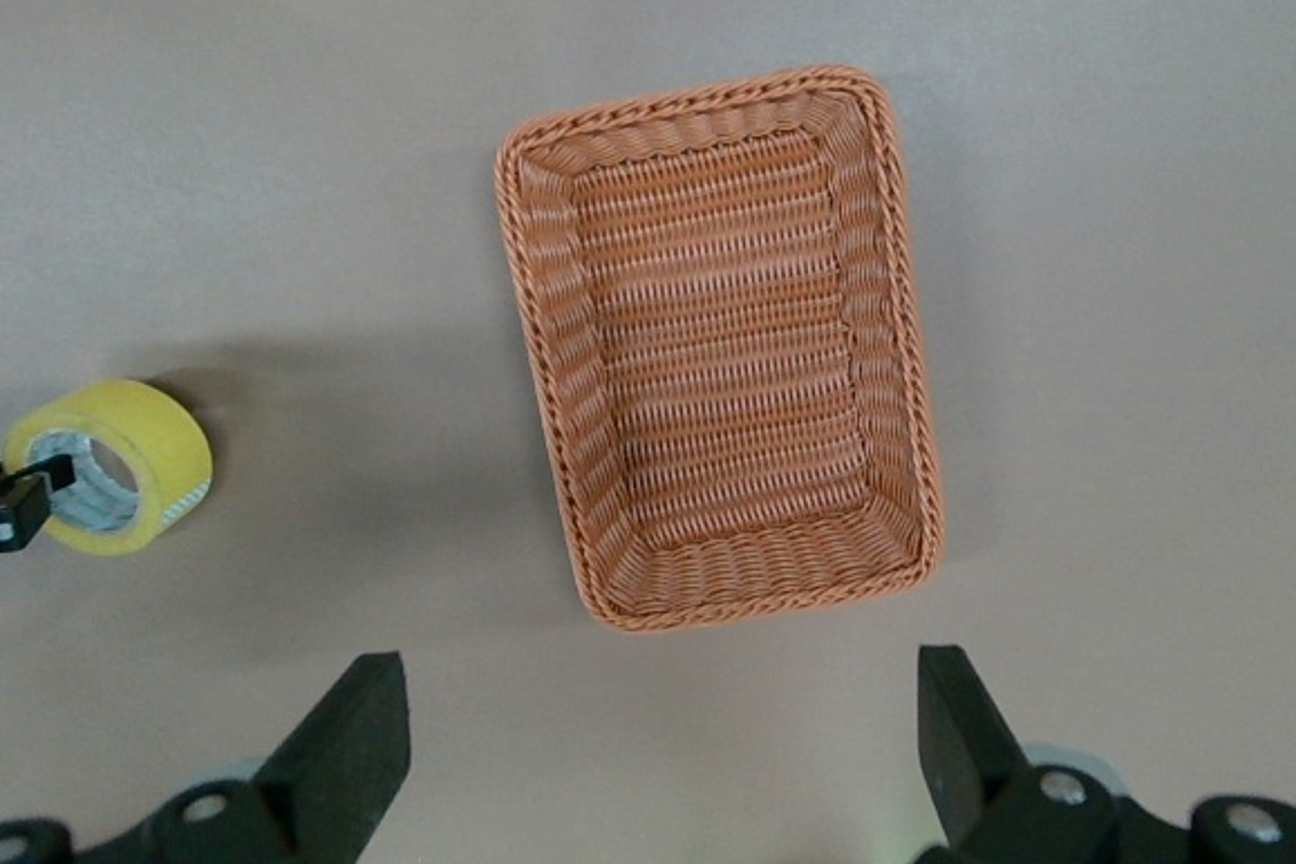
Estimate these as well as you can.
estimated 3D distance, the tape near (x=113, y=462) to the basket near (x=717, y=348): 16.3in.
the basket breadth: 9.7in.
